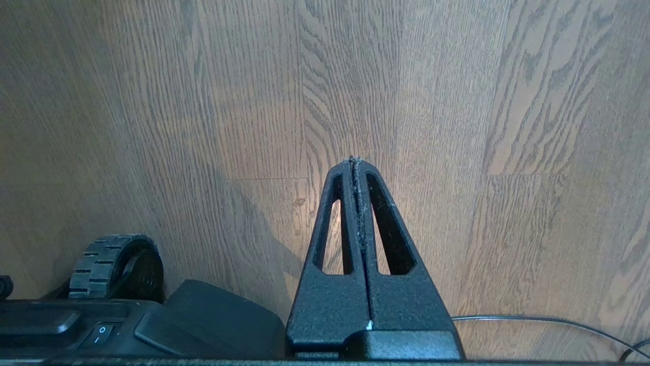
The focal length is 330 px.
The base wheel @ 115,267 sits 43 cm from the camera.
The camera sees the surface at 435,237 at a depth of 51 cm.
In the comparison between the surface at 98,147 and the surface at 27,281, the closer to the camera is the surface at 98,147.
From the viewpoint of this photo, the surface at 83,284 is 41 cm away.
The Euclidean distance from the surface at 322,26 to the surface at 98,147 measures 36 cm.
The distance from the base wheel @ 115,267 to the surface at 83,284 is 4 cm.
The Euclidean distance from the surface at 547,18 to the surface at 579,121 measures 15 cm.
